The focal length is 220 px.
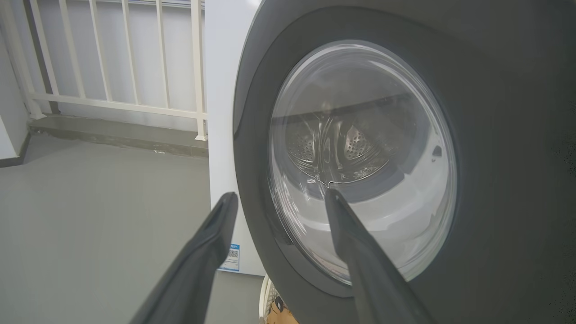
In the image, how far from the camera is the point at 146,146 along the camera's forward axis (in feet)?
4.340

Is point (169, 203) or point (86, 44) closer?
point (169, 203)

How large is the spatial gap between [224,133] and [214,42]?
0.165m

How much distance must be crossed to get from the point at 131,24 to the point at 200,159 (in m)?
0.762

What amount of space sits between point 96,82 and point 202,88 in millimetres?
632

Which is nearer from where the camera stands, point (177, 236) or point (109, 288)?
point (109, 288)

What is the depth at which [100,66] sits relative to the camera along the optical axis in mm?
1214

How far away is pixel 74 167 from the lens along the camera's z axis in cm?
104.9

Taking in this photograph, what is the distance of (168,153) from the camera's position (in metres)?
1.304

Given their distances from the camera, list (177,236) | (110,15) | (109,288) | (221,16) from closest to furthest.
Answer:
(221,16) → (109,288) → (177,236) → (110,15)

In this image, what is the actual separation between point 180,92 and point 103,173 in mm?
559

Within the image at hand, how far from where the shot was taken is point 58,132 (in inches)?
50.99

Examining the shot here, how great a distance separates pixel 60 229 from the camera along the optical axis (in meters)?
0.708

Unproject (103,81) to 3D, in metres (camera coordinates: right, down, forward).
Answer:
(-1.038, -0.411, 1.257)

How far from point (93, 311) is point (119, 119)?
1.237 metres

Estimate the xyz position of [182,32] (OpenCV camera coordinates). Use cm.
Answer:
(-51.2, -60.9, 111.7)

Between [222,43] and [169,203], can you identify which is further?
[169,203]

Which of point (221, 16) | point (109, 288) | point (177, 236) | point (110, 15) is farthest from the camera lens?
point (110, 15)

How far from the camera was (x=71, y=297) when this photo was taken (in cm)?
52.1

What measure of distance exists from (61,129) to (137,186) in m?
0.798

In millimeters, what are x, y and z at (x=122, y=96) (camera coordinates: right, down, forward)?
(-941, -331, 1286)

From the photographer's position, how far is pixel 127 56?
3.880ft

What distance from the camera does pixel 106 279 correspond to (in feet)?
1.907
